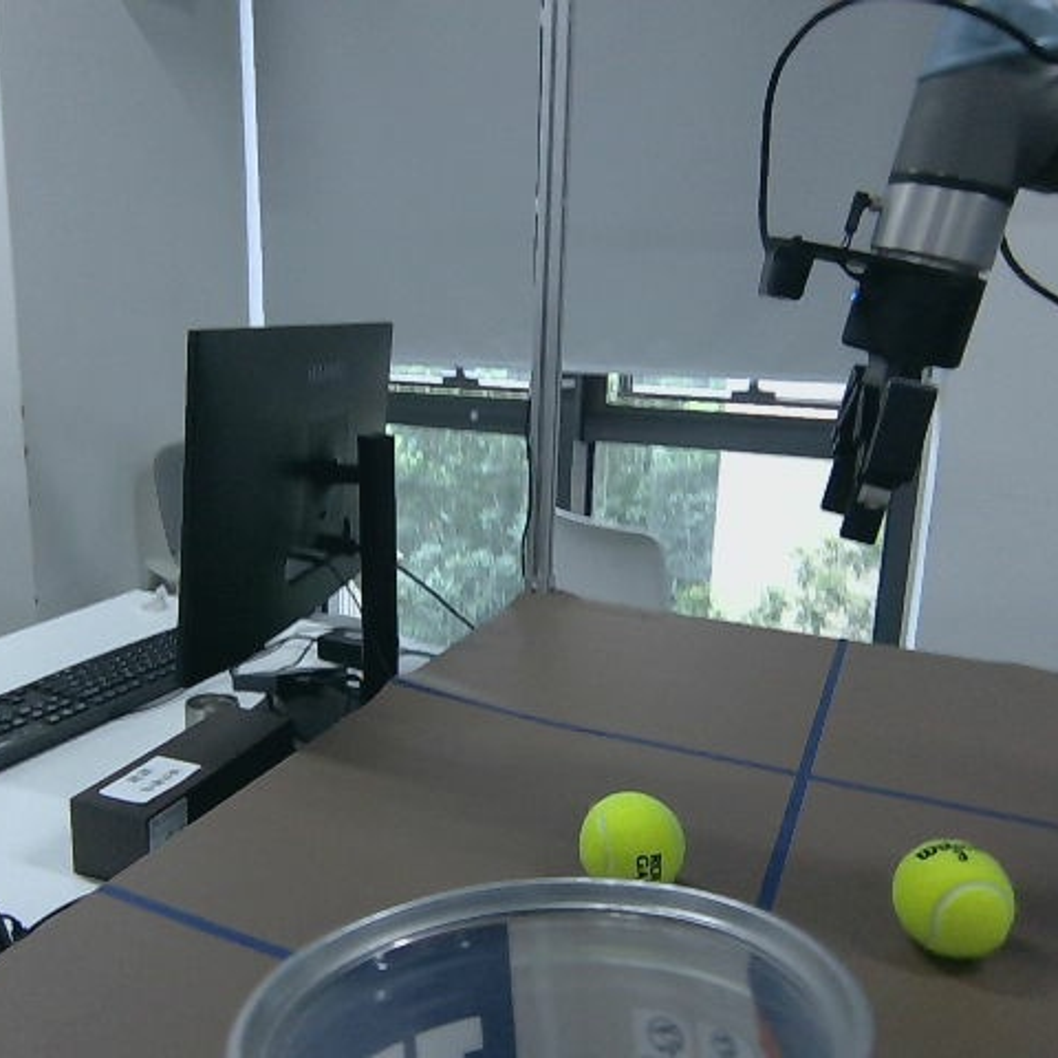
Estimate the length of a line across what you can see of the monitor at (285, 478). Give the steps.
Real span ≈ 31.4 cm
Edge pixels: (283, 327), (287, 627)
Span in pixels = √((287 - 283)² + (627 - 327)²) = 300 px
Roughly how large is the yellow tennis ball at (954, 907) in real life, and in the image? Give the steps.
Real span ≈ 6.7 cm
Edge pixels: (954, 840), (954, 957)
Span in pixels = 957 - 840 = 117 px
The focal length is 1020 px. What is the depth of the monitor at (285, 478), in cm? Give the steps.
Distance from the camera = focal length × real span / span in pixels = 1020 × 31.4 / 300 = 106.8 cm
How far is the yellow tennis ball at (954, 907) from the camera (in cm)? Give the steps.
Distance from the camera = focal length × real span / span in pixels = 1020 × 6.7 / 117 = 58.4 cm
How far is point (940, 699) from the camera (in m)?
1.04
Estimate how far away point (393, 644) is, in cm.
115.3
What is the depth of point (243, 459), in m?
0.95
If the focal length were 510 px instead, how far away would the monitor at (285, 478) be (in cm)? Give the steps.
Distance from the camera = focal length × real span / span in pixels = 510 × 31.4 / 300 = 53.4 cm
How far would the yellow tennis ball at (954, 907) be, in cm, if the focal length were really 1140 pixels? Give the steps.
Distance from the camera = focal length × real span / span in pixels = 1140 × 6.7 / 117 = 65.3 cm
